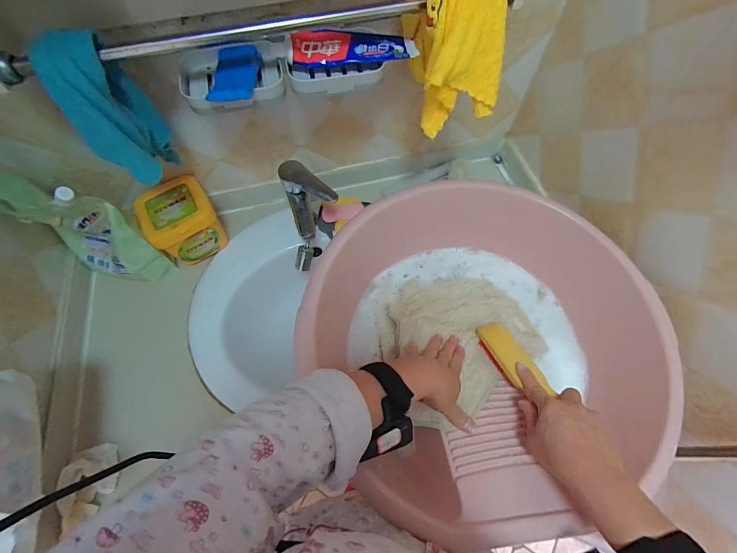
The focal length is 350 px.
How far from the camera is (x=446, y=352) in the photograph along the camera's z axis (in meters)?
0.505

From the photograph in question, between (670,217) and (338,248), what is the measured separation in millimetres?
437

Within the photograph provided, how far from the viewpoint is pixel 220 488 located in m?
0.221

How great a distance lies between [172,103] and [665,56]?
659 mm

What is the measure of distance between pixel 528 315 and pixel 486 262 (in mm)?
112

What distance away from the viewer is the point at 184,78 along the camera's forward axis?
453mm

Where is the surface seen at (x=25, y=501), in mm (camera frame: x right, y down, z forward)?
(-368, 242, 378)

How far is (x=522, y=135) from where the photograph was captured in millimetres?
708

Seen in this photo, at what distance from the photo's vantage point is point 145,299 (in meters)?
0.676

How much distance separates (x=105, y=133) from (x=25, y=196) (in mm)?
227

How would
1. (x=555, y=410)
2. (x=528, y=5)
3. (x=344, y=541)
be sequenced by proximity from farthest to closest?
(x=528, y=5) > (x=555, y=410) > (x=344, y=541)

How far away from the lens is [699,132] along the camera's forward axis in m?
0.402

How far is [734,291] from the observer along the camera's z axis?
404 mm

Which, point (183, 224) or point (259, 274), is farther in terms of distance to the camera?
point (259, 274)

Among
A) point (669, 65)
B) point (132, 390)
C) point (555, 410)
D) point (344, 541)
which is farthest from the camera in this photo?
point (132, 390)

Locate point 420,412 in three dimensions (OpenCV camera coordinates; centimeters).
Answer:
(6.9, 18.0, 46.6)

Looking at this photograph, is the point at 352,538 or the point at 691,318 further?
the point at 691,318

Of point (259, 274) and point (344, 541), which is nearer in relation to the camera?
point (344, 541)

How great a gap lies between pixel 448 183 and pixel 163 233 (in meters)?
0.486

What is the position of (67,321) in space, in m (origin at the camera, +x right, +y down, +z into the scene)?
(-0.518, 0.078, 0.606)

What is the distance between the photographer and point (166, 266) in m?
0.676

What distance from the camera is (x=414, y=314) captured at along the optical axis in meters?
0.564

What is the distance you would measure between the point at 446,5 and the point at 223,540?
20.25 inches
